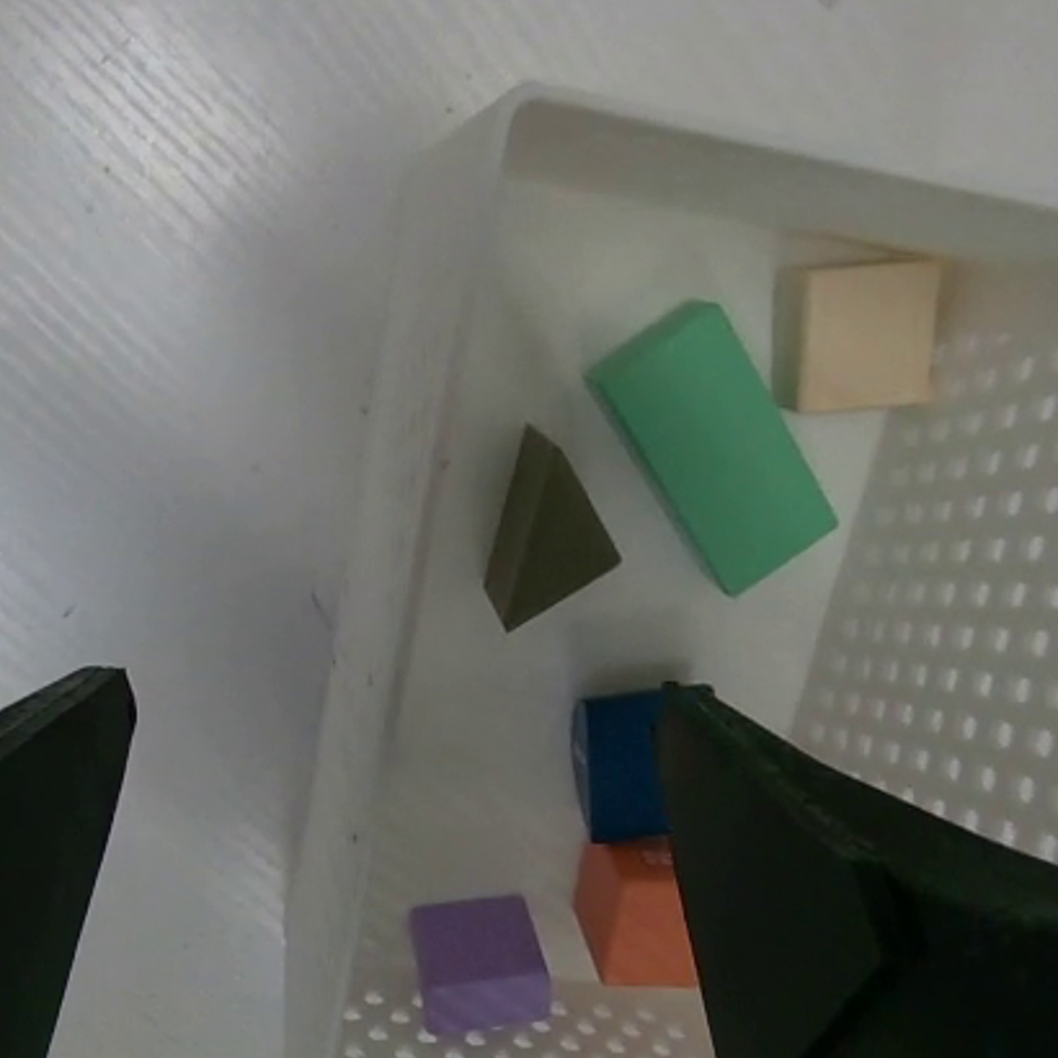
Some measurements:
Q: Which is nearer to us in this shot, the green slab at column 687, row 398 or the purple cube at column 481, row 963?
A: That would be the green slab.
